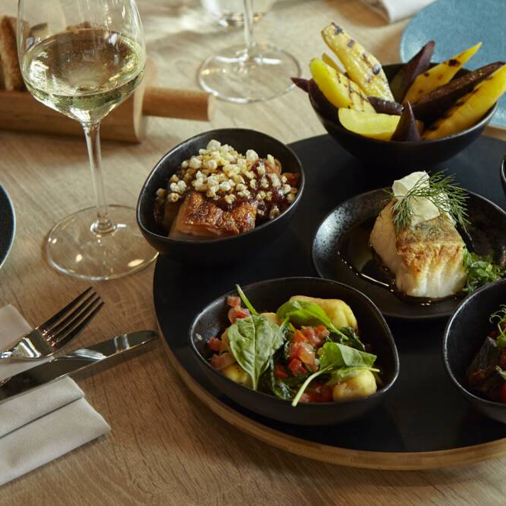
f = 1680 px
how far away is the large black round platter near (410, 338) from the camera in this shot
117.1 centimeters
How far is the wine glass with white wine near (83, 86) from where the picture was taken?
120.8 centimeters
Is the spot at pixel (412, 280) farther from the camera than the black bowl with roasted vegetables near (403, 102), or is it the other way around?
the black bowl with roasted vegetables near (403, 102)
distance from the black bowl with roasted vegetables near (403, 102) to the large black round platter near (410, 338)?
27.4 centimeters
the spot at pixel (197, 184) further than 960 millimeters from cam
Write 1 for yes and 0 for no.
1
